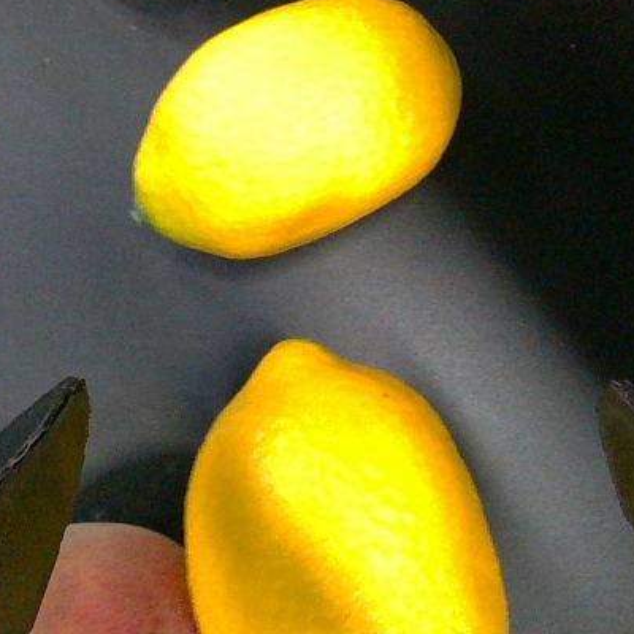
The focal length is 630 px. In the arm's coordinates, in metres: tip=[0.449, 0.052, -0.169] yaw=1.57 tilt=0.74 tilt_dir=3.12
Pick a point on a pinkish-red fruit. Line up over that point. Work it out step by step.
Pinkish-red fruit: at (105, 579)
Going straight down, the gripper lands at: (323, 401)
Error right in the picture ≈ -0.042 m
Error up in the picture ≈ -0.035 m
Picture right, in the arm's axes = (cos(yaw), sin(yaw)) = (cos(1.57), sin(1.57)) = (0.001, 1.000)
Picture up, in the arm's axes = (-sin(yaw), cos(yaw)) = (-1.000, 0.001)
Move = error right × picture right + error up × picture up = -0.042 × (0.001, 1.000) + (-0.035) × (-1.000, 0.001) = (0.035, -0.042) m
Goal = tip + move = (0.449, 0.052) + (0.035, -0.042) = (0.484, 0.010) m
Distance to move = √(0.035² + (-0.042)²) = 0.055 m
Lined up before the move (within 0.02 m)? 0.055 ≥ 0.02, so no
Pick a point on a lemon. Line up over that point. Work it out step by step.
Lemon: at (346, 500)
Going straight down, the gripper lands at: (323, 401)
Error right in the picture ≈ 0.004 m
Error up in the picture ≈ -0.018 m
Picture right, in the arm's axes = (cos(yaw), sin(yaw)) = (cos(1.57), sin(1.57)) = (0.001, 1.000)
Picture up, in the arm's axes = (-sin(yaw), cos(yaw)) = (-1.000, 0.001)
Move = error right × picture right + error up × picture up = 0.004 × (0.001, 1.000) + (-0.018) × (-1.000, 0.001) = (0.018, 0.004) m
Goal = tip + move = (0.449, 0.052) + (0.018, 0.004) = (0.467, 0.056) m
Distance to move = √(0.018² + 0.004²) = 0.018 m
Lined up before the move (within 0.02 m)? 0.018 < 0.02, so yes
